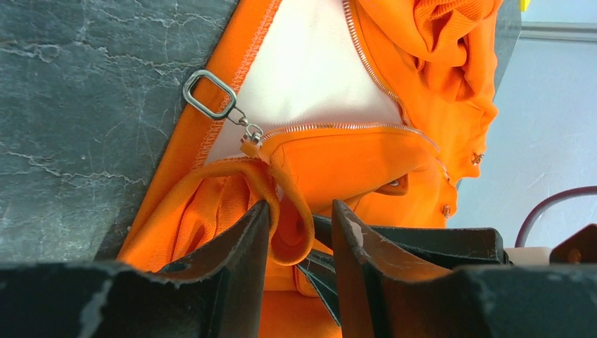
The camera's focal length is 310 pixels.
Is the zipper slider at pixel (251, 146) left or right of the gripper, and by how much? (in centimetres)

2.4 cm left

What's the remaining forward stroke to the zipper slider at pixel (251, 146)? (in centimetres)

2.6 cm

